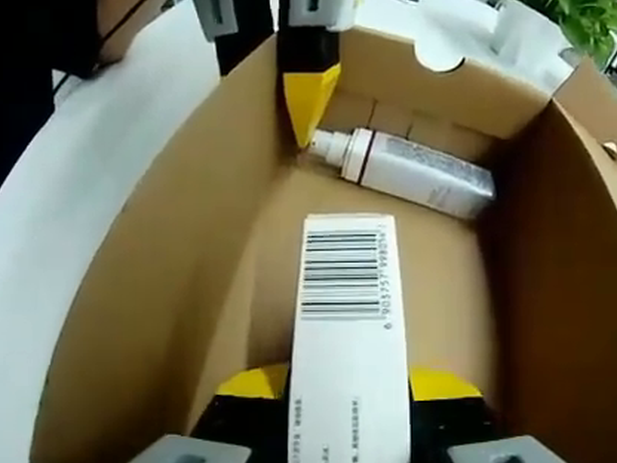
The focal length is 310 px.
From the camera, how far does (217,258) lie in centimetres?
11.9

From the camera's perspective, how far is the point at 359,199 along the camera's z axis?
18.4cm

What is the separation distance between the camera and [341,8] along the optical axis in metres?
0.106

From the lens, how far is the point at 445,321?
0.474 ft

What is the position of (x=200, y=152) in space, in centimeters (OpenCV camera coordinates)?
(-3.3, -2.4, 8.9)

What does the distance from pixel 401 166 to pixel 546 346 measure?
12.2 cm

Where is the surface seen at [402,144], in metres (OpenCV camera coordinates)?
(0.055, -0.051, 0.174)

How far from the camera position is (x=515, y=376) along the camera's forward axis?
12.0cm

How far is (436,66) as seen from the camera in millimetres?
338

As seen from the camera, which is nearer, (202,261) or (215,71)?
(202,261)

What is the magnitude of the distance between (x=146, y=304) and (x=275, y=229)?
9.7 cm

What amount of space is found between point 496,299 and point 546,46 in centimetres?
54.0

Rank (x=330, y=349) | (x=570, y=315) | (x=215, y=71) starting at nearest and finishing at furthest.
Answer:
(x=330, y=349) < (x=570, y=315) < (x=215, y=71)

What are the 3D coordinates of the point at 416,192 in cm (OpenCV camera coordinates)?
(6.3, -2.3, 17.5)

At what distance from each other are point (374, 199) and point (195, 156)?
12.3 cm

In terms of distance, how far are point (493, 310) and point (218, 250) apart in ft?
0.478

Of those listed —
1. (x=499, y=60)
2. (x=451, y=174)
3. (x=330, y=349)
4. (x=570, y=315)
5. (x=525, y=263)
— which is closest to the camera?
(x=330, y=349)

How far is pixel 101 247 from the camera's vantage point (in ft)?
0.179

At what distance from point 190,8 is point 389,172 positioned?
1.541 ft

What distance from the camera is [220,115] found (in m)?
0.095

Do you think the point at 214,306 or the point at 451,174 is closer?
the point at 214,306

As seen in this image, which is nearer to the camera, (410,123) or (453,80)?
(453,80)

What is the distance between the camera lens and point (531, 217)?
14.2 cm
